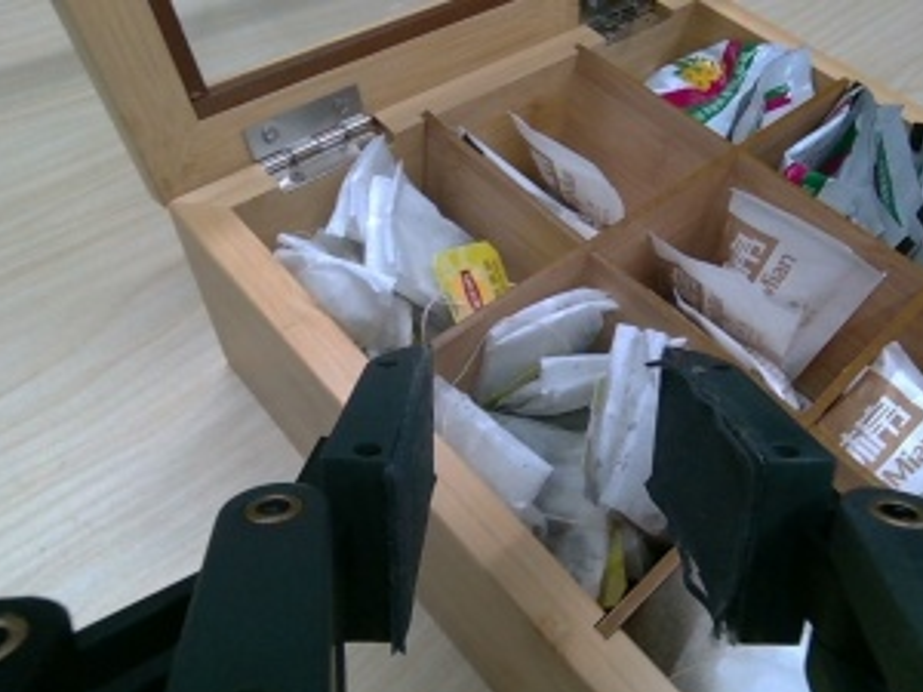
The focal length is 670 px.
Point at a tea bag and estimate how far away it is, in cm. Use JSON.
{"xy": [552, 330], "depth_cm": 17.2}
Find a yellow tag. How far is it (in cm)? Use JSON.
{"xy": [466, 266], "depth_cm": 18.8}
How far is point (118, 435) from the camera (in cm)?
21.8
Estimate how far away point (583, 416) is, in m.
0.17
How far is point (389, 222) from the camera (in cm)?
17.7
